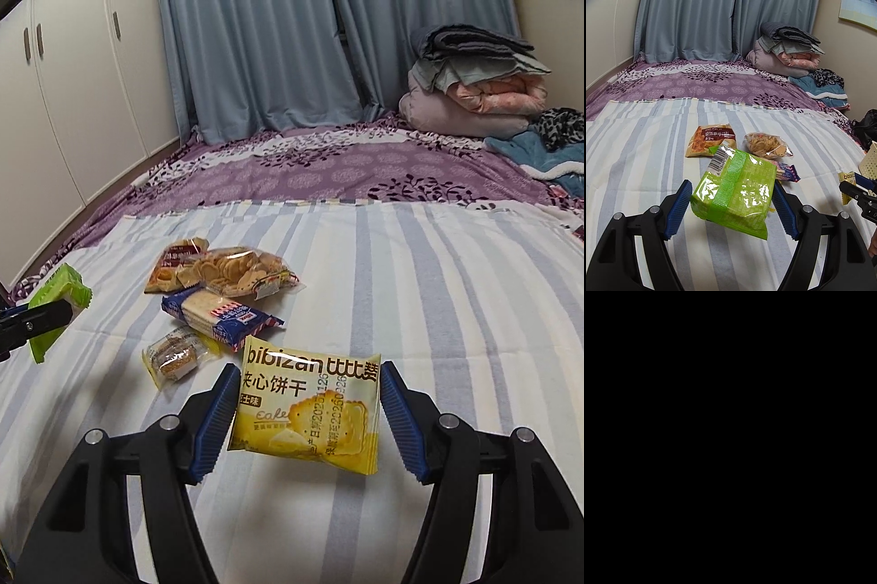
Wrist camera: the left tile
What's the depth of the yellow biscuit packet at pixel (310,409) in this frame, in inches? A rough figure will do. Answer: Roughly 4 inches.
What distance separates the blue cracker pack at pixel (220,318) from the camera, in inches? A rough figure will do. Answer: 9 inches, roughly.
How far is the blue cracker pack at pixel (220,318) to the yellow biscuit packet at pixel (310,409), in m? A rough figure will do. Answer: Approximately 0.14 meters.
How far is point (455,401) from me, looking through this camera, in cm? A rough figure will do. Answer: Roughly 16 centimeters from the viewpoint.
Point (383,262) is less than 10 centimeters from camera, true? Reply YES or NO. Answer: NO
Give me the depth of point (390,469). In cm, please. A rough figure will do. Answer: It's about 14 centimeters away.
